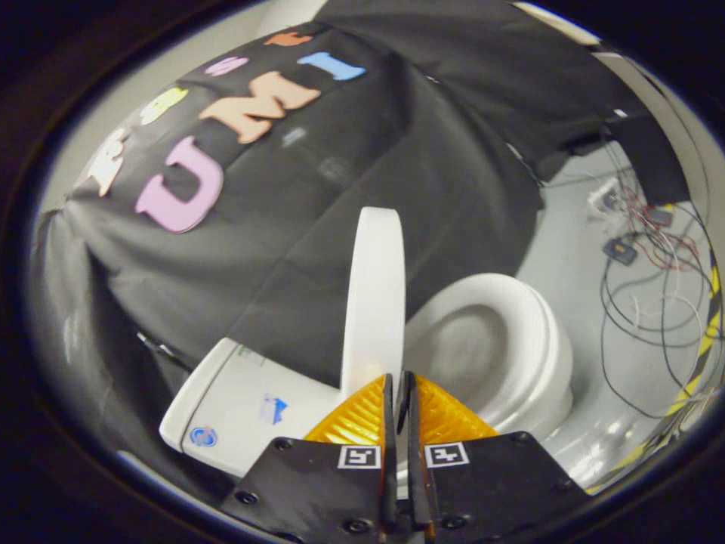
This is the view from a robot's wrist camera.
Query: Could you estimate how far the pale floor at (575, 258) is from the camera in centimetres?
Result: 59.2
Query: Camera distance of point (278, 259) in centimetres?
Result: 69.3
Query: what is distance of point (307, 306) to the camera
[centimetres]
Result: 71.9
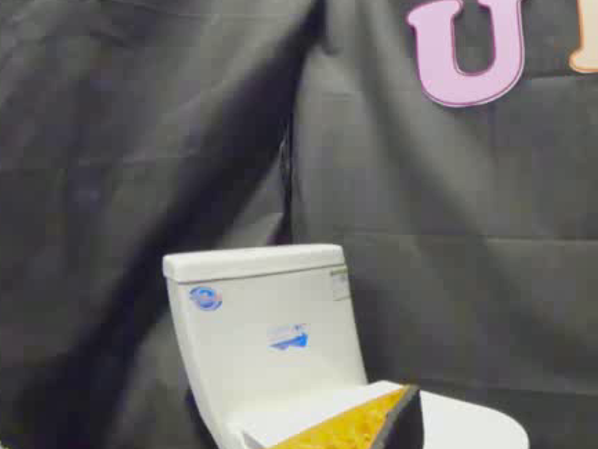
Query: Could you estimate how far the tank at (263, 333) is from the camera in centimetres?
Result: 83.2
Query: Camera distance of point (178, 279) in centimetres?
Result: 74.9
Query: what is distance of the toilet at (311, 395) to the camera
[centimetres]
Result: 88.4
